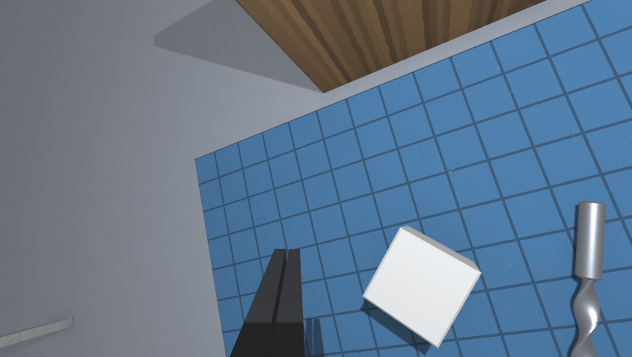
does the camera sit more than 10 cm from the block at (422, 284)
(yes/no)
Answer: yes
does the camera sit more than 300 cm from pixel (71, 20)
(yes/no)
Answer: no
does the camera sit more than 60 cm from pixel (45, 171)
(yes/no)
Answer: yes
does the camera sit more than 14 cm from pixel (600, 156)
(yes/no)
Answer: yes
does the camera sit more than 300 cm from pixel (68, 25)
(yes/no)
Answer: no
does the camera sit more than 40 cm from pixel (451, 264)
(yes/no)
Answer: no
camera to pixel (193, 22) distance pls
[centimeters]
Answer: 127.7 cm
